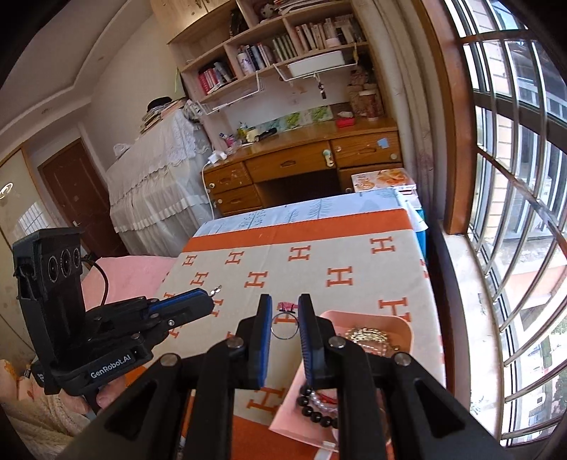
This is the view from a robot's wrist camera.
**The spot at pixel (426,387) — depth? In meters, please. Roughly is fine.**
0.05

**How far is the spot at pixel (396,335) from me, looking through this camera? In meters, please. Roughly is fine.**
0.25

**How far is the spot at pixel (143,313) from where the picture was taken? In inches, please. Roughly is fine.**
6

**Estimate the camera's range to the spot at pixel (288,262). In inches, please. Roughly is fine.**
18

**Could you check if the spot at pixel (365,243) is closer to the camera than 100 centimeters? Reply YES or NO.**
YES.

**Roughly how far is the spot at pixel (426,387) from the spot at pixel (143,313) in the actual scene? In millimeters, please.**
193

